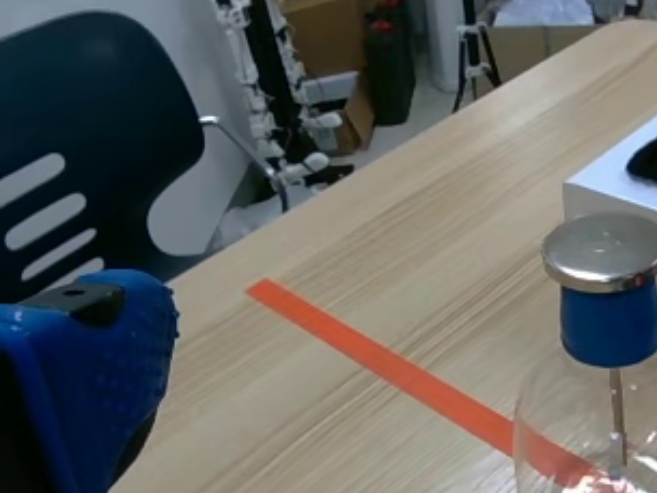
### Could you estimate how far the spot at pixel [197, 489] is from the camera? Answer in centimetres.
Depth: 47.2 centimetres.

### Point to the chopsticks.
I can't find the chopsticks in this picture.

### Find which of the spot at pixel [201, 186] and the spot at pixel [522, 95] lies farther from the camera.
The spot at pixel [201, 186], by depth.

### Give me the range from the camera to the flask. Answer in centimetres.
I'd say 32.1 centimetres.

